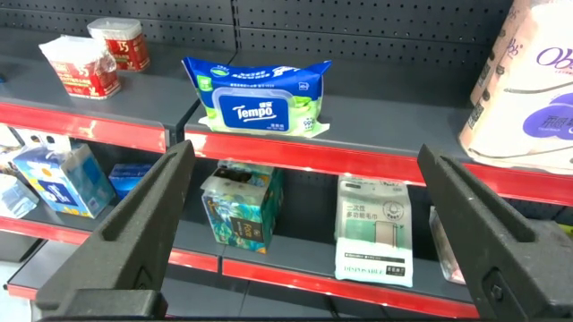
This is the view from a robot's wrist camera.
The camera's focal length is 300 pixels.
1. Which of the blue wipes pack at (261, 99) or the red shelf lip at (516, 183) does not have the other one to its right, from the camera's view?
the red shelf lip
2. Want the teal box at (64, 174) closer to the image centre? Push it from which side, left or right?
left
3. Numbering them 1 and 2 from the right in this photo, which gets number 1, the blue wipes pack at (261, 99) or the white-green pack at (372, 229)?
the white-green pack
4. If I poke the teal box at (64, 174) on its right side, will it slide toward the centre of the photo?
no
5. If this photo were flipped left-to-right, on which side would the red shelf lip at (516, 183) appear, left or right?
left
